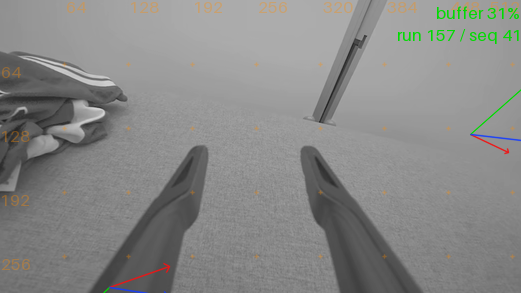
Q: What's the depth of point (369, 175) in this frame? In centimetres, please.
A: 33.8 cm
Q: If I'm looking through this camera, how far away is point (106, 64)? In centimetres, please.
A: 69.2 cm
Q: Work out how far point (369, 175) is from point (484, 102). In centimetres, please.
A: 68.0 cm
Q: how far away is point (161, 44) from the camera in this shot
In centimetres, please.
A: 65.6 cm
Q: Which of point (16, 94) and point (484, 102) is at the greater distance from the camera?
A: Point (484, 102)
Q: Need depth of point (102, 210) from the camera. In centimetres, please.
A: 21.1 cm
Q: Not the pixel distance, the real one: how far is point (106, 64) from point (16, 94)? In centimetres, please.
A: 59.3 cm
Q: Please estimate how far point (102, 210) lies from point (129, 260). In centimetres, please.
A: 18.4 cm
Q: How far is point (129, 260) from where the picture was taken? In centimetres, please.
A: 6.1 cm
